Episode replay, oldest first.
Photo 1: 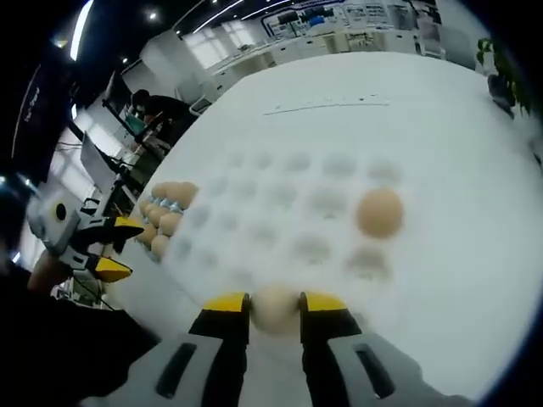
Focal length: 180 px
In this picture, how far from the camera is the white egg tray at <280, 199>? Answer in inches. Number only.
7.7
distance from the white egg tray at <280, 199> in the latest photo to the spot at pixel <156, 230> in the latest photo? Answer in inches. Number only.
9.2
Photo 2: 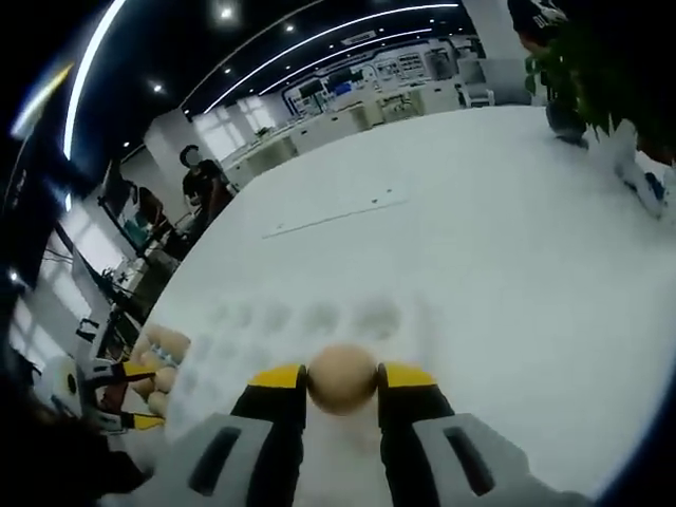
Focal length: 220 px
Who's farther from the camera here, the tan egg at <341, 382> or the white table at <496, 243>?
white table
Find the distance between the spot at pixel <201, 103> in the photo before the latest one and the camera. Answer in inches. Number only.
63.8
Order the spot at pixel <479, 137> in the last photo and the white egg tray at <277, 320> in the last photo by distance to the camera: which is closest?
white egg tray at <277, 320> in the last photo
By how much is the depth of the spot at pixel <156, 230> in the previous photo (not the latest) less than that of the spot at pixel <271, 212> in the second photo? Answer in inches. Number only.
10.2
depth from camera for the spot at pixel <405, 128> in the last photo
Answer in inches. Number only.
24.6
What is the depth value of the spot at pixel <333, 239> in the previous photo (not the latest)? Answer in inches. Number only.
5.8
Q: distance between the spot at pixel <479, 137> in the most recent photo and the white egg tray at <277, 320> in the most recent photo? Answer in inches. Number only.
21.6
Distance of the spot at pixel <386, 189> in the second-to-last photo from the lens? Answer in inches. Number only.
5.0
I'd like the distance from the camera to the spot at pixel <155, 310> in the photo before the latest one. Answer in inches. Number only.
8.7
